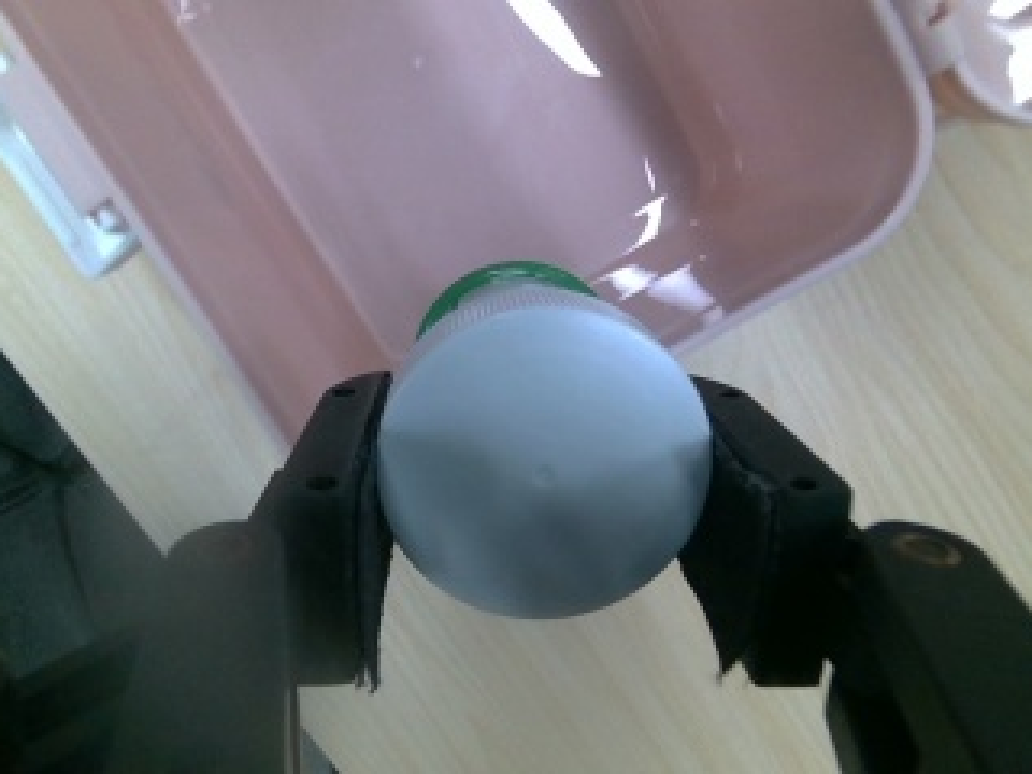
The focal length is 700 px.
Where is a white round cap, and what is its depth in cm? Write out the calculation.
Location: (546, 453)
Edge pixels: (395, 382), (692, 530)
Apparent size = sqrt((692 - 395)**2 + (530 - 382)**2) = 332 px
Real size ~ 4.1 cm
Distance from the camera = focal length * real size / apparent size = 700 * 4.1 / 332 = 8.6 cm
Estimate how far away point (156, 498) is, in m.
0.302
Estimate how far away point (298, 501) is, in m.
0.073
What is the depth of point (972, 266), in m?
0.278
